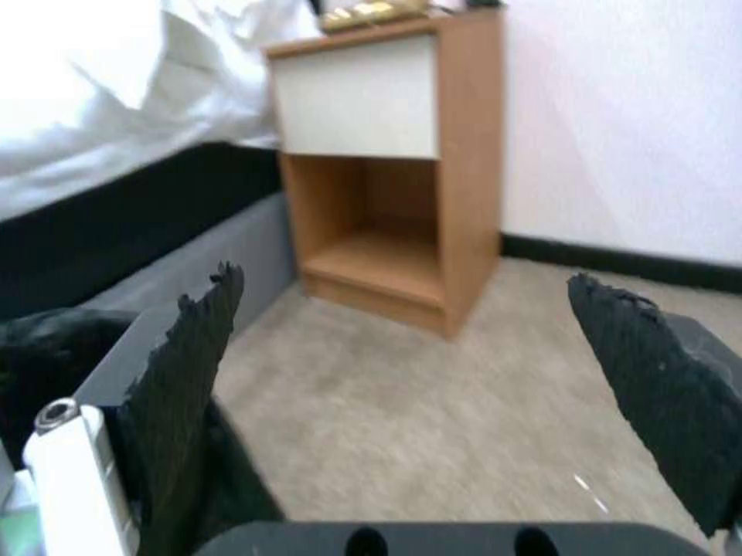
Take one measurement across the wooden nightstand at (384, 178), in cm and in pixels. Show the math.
Actual span ≈ 49.8 cm
Edges: (283, 184), (501, 172)
Span in the image = √((501 - 283)² + (184 - 172)²) = 218 px
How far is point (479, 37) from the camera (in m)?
0.69
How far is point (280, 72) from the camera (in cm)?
75.3
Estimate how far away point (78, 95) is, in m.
0.54
